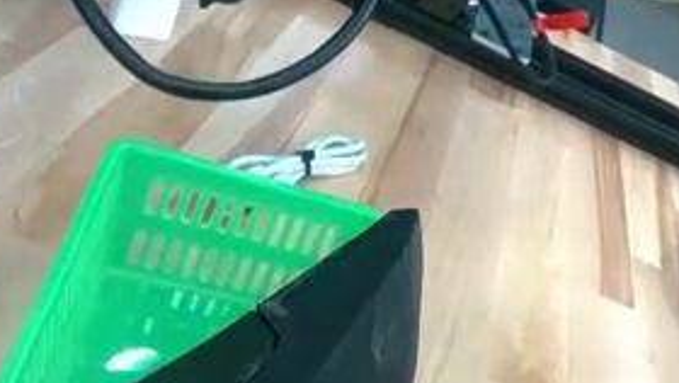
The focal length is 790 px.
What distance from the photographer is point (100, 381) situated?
30.5 cm

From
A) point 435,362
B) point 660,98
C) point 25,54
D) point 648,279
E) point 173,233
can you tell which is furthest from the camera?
point 660,98

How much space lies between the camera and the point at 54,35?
449mm

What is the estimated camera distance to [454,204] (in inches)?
18.09

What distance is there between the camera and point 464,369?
36.7 centimetres

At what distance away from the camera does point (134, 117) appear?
0.422m

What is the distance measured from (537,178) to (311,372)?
1.532ft

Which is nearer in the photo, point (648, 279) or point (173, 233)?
point (173, 233)

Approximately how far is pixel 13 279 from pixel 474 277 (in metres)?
0.210

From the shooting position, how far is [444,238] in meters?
0.434

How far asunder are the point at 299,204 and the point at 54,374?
0.339 feet

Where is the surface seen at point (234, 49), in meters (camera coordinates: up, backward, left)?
(0.088, -0.502, 0.062)

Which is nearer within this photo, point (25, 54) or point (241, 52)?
point (25, 54)

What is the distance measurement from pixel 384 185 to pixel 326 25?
170 millimetres

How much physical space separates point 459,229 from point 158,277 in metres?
0.171

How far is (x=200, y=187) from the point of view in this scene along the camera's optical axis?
32.5cm

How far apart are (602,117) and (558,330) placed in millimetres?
248

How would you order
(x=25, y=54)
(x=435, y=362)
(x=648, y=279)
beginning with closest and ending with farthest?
(x=435, y=362) < (x=25, y=54) < (x=648, y=279)

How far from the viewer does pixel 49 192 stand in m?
0.366

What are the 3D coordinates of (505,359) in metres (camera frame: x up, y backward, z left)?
(-0.081, -0.379, -0.081)

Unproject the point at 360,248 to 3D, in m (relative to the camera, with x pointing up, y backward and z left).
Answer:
(-0.006, -0.093, -0.003)

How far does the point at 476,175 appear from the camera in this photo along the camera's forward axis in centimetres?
49.0

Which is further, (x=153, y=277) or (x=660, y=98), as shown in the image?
(x=660, y=98)
